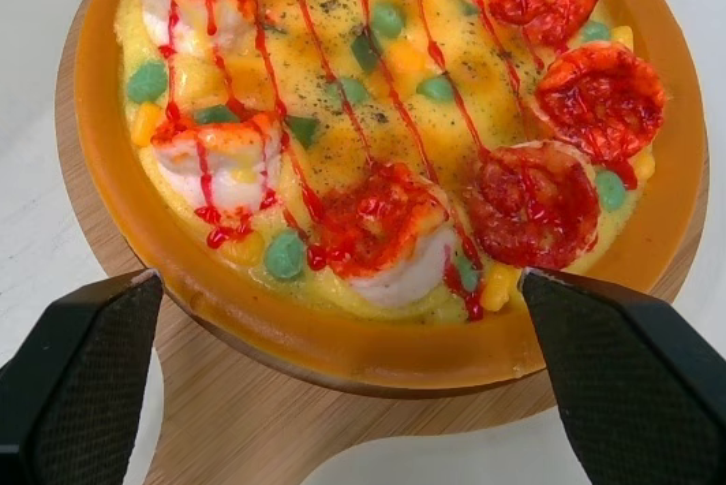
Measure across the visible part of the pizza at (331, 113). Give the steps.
True span: about 13.9 cm
Edge pixels: (126, 113), (662, 113)
Span in the image = 662 - 126 = 536 px
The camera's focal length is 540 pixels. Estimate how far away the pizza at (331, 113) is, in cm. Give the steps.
Depth = focal length * true span / span in the image = 540 * 13.9 / 536 = 14.0 cm
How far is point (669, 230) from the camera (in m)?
0.134
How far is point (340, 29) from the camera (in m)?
0.148
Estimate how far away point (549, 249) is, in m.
0.125
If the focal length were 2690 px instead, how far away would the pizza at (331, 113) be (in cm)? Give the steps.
Depth = focal length * true span / span in the image = 2690 * 13.9 / 536 = 69.8 cm
